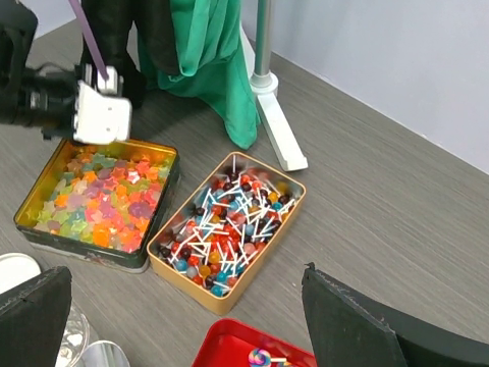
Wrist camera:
Side to side, the width of the gold tin at pixel (x=221, y=306) is about 122mm.
The picture puts the gold tin at pixel (x=221, y=306) at a depth of 445mm.
From where the picture was taken, the red tray at pixel (x=229, y=339) is about 445mm away.
